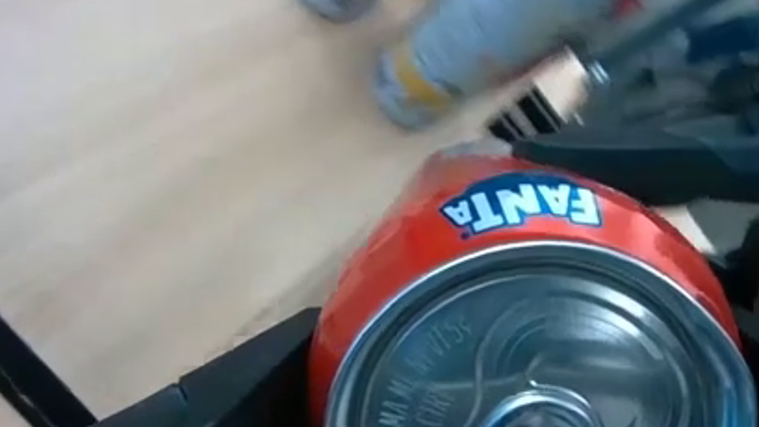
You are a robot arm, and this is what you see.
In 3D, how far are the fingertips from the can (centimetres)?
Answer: about 3 cm
